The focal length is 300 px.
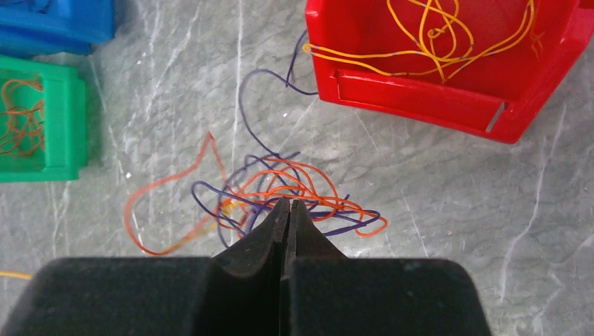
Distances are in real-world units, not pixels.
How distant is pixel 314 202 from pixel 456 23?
0.528 feet

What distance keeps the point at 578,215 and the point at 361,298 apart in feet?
0.725

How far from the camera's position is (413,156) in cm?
21.5

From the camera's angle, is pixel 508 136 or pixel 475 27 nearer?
pixel 508 136

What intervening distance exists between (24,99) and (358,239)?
1.498ft

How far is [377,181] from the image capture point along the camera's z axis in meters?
0.227

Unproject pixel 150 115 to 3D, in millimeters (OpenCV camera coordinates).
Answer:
(-158, -53, 313)

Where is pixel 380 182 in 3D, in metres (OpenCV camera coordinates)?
(0.058, 0.012, 0.226)

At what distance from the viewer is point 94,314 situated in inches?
1.16

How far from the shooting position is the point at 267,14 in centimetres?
25.2

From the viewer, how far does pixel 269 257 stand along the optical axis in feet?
0.252

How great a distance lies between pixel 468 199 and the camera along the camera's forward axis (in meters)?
0.204

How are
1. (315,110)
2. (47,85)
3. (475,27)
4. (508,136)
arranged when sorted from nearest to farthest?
(508,136) → (475,27) → (315,110) → (47,85)

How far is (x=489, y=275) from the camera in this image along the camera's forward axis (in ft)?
0.664

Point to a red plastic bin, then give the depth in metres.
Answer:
[413, 105], 0.178 metres

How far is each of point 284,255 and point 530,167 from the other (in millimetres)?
185

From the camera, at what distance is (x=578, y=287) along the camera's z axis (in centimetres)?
18.4

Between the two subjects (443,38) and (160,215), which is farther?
(160,215)
